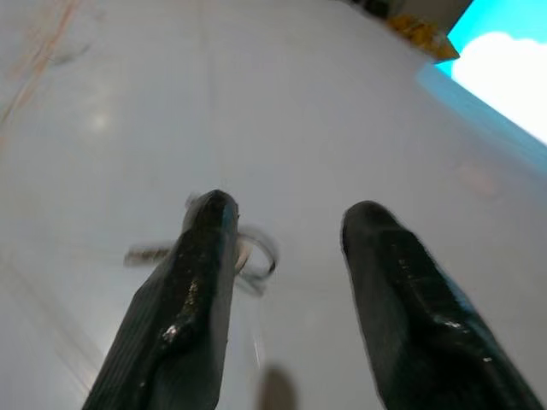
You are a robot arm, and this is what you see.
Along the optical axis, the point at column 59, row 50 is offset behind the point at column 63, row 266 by four inches.
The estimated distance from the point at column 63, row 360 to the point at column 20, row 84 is six inches.
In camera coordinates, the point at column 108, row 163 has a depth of seven inches.
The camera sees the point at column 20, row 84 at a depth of eight inches.
